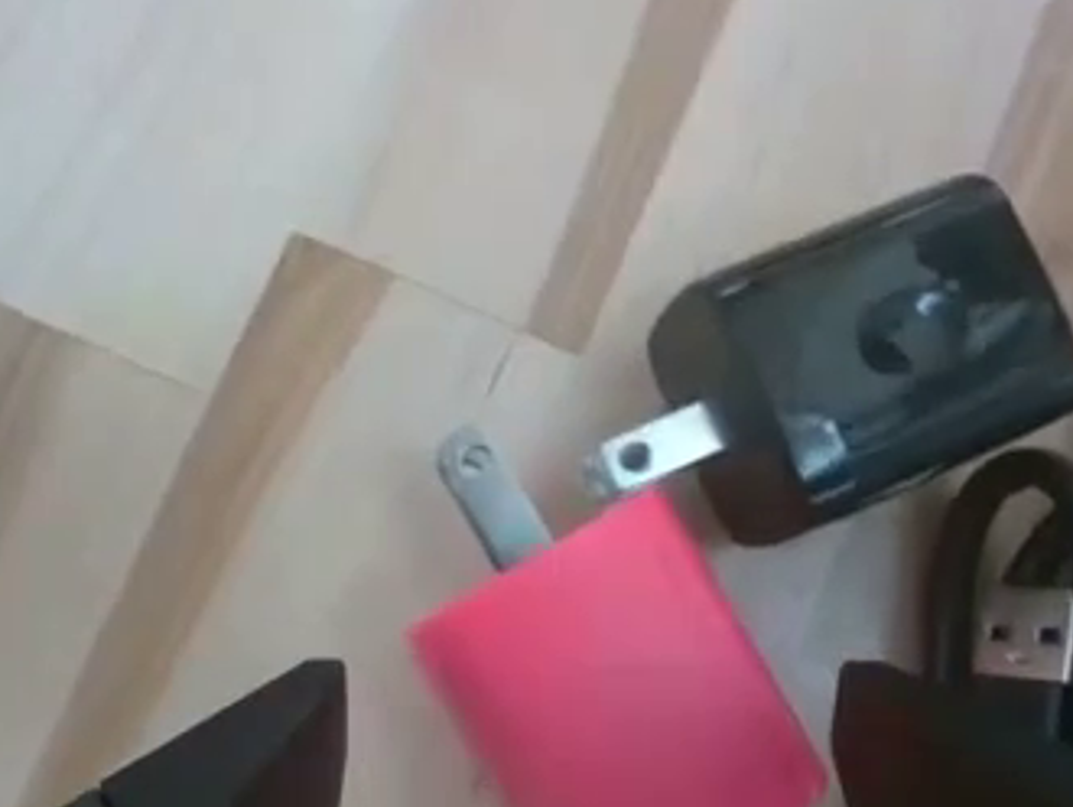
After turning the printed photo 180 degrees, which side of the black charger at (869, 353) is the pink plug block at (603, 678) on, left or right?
right

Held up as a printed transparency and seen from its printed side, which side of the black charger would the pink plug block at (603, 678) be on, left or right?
left

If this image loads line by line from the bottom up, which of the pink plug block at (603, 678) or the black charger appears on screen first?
the pink plug block

